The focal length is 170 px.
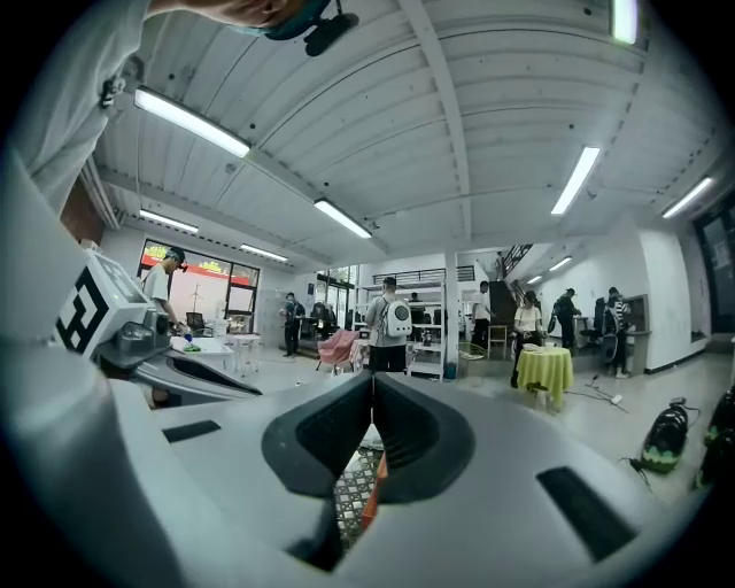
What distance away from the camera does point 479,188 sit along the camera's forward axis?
6.586 feet

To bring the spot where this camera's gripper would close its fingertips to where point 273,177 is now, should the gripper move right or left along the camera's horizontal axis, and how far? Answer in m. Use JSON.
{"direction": "left", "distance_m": 1.181}

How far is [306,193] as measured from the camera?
82.83 inches

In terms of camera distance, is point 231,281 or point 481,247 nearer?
point 481,247

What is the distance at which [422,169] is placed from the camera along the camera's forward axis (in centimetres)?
183.7

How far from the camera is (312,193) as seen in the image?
86.66 inches

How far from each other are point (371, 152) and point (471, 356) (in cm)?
342.9

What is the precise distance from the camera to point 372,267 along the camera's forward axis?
5218mm

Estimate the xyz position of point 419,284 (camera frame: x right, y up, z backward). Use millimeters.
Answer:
(977, 88, -3502)

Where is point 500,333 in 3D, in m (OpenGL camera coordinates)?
(2.912, -1.033, -3.363)

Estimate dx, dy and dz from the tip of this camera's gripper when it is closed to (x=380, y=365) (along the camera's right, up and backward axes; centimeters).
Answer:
(11.2, -93.8, -199.6)

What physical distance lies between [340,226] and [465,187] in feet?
7.756

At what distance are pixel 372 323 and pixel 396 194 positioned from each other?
1.869 metres

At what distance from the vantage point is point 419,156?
5.415ft

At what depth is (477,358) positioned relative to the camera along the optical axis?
2620 mm

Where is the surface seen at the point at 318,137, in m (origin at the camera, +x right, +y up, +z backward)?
(-0.560, 1.576, -1.417)

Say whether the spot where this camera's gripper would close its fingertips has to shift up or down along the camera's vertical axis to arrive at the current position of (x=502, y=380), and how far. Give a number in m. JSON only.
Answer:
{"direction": "down", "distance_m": 1.579}

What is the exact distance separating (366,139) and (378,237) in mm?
2361

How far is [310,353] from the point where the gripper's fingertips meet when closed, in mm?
4872

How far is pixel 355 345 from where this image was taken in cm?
263.1

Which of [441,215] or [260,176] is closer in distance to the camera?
[260,176]

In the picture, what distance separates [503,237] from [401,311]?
2884 millimetres

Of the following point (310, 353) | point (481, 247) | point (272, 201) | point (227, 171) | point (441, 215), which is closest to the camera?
point (227, 171)

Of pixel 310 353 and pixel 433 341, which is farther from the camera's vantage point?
pixel 310 353

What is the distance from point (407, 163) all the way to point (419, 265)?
3593 mm

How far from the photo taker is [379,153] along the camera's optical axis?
1.652 m

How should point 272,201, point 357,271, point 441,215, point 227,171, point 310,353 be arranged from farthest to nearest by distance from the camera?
point 357,271 → point 310,353 → point 441,215 → point 272,201 → point 227,171
